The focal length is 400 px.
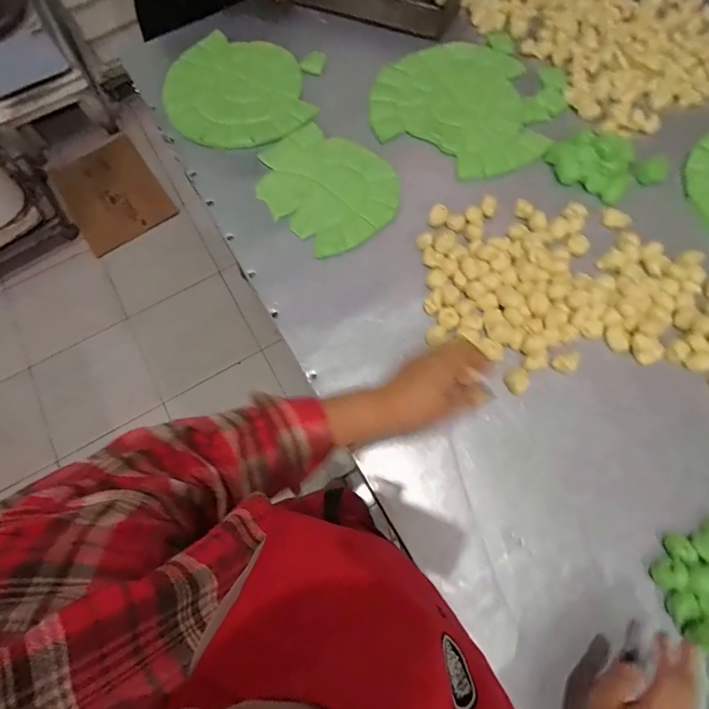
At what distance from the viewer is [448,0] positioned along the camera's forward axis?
32.54 inches

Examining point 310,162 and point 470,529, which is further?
point 310,162

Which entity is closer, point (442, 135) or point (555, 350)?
point (555, 350)

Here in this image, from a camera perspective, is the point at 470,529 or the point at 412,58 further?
the point at 412,58

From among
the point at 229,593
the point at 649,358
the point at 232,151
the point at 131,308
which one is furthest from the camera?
the point at 131,308

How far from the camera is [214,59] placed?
787mm

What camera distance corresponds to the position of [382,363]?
1.884 feet

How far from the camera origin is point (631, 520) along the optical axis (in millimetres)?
491

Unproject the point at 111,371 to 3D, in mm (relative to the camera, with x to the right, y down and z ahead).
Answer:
(-989, 68, 1625)

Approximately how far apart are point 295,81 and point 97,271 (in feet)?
4.41

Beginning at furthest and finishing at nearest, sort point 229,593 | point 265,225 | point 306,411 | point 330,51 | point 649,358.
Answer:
point 330,51 → point 265,225 → point 649,358 → point 306,411 → point 229,593

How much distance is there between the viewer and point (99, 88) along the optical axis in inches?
80.43

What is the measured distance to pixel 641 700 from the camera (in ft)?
1.22

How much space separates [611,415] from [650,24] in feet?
2.54

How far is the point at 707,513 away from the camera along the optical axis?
1.585ft

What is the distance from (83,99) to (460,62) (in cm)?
195.8

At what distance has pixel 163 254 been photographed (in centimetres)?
163.3

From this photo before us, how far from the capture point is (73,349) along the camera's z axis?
1.57 m

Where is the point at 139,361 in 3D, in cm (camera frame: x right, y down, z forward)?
(-89.2, 2.7, 165.8)

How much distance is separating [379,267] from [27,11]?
86.98 inches

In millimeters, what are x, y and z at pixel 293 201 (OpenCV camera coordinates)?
(-103, -255, 668)

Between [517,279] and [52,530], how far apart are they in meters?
0.59

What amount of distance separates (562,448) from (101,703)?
1.736 ft
